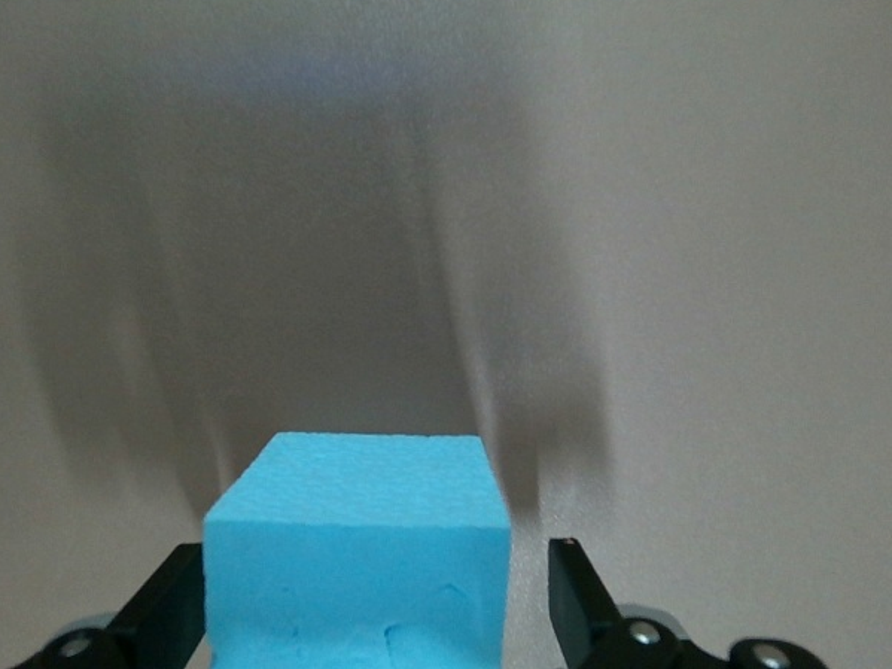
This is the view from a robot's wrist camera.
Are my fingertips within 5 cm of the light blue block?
nope
